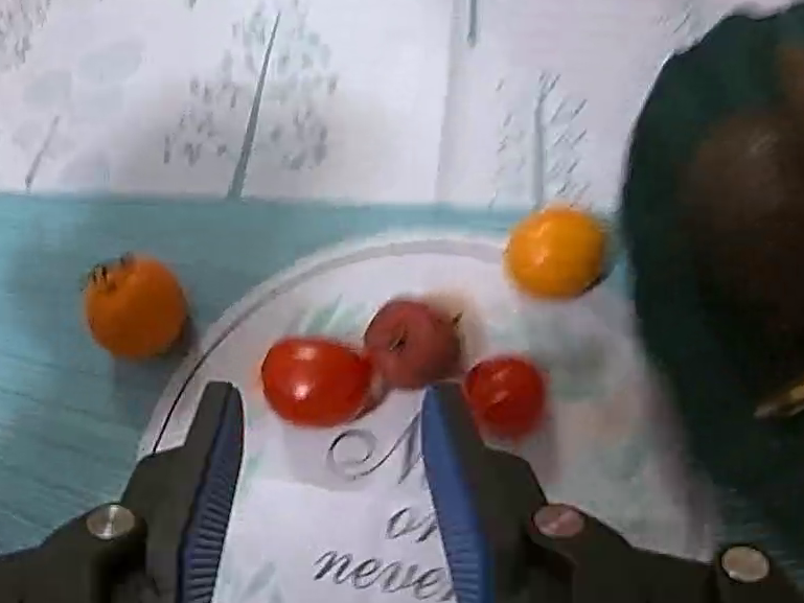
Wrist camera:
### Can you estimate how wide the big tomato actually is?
3.7 centimetres

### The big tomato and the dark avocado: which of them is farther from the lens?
the big tomato

